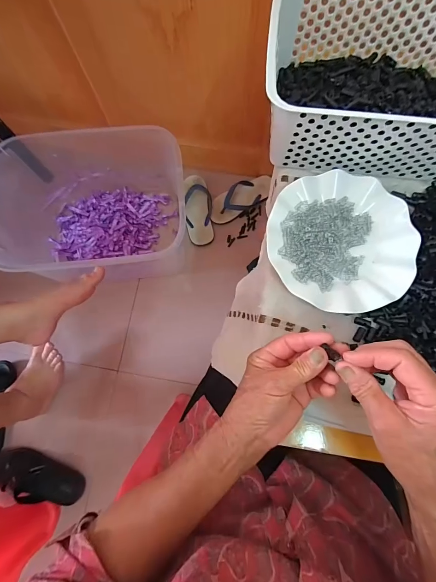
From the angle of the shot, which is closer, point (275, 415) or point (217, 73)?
point (275, 415)

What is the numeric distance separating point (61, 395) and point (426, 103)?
3.243 ft

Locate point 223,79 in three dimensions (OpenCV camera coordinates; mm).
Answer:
(12, -466, 630)

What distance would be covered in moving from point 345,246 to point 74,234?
79.3cm

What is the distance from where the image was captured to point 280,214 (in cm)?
37.0

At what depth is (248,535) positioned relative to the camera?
30.4 cm

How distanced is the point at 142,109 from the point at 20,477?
3.276ft

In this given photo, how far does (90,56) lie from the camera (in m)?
0.621

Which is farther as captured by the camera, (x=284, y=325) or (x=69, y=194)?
(x=69, y=194)

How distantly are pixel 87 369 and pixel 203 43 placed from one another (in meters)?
0.818

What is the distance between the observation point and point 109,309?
2.764 feet

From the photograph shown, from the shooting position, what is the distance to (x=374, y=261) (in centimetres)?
36.9

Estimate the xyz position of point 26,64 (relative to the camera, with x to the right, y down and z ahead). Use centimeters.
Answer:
(-54.9, -65.0, 82.1)

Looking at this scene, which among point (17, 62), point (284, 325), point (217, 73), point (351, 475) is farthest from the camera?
point (17, 62)

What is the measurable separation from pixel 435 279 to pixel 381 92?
24.3 cm

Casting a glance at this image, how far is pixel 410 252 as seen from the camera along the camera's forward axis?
35.6 centimetres

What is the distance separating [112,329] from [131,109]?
59.4 cm

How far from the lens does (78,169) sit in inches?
38.65

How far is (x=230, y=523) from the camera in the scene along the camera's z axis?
0.324 meters

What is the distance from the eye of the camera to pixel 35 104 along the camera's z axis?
0.894m

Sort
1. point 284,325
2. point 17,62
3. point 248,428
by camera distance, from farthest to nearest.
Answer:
point 17,62, point 284,325, point 248,428

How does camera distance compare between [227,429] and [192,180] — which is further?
[192,180]

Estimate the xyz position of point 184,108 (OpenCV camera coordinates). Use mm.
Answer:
(-86, -460, 723)
